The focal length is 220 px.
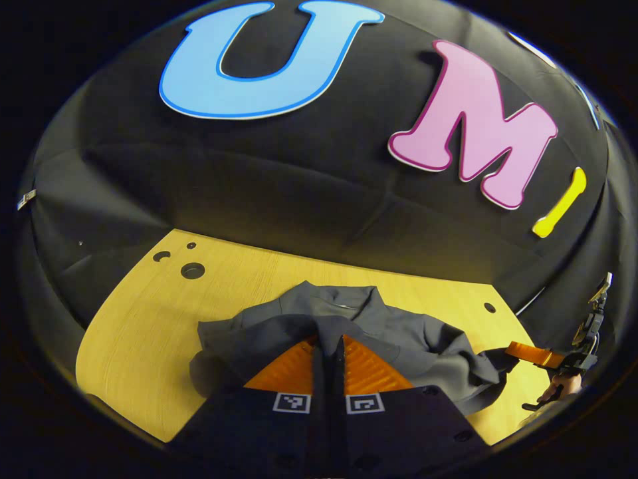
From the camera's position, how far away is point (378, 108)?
0.244 metres

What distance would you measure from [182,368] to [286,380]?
0.890 feet

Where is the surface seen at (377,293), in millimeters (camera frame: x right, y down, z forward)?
(127, 134, 443)

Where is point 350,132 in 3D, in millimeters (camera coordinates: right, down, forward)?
(44, -181, 276)

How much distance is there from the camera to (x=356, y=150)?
29.8 cm

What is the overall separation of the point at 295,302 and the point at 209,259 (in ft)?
0.766

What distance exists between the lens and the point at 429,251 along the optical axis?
0.458 metres

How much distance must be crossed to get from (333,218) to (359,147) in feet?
0.542

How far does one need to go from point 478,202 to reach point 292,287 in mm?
440

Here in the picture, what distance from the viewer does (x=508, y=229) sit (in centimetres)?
37.9

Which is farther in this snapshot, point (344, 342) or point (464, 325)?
point (464, 325)

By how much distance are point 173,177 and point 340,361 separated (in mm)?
449

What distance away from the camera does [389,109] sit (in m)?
0.244

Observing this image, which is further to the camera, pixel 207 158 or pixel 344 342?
pixel 207 158

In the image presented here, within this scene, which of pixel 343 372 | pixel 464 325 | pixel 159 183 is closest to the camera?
pixel 343 372

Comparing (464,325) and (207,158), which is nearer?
(207,158)

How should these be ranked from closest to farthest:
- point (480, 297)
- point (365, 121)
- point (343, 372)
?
point (343, 372)
point (365, 121)
point (480, 297)

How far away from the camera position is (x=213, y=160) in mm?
318

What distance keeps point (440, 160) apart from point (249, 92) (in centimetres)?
32.2

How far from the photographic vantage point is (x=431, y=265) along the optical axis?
0.499 metres

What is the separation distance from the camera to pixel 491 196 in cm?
32.1

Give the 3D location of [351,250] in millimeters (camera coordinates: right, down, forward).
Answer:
(75, 28, 481)

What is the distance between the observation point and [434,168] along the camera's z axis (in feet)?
0.992
